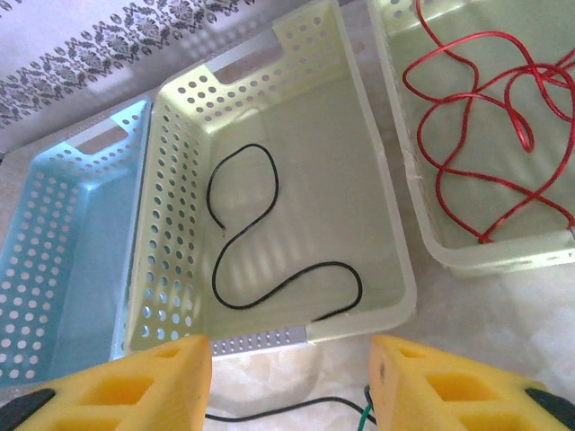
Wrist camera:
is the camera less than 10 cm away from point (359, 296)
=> No.
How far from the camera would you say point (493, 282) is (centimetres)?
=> ~24.3 cm.
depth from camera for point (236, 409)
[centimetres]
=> ~28.8 cm.
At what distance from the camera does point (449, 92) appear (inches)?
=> ~12.3 in.
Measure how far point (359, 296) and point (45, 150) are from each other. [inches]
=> ~16.9 in.
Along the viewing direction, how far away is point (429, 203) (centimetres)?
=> ~27.6 cm.
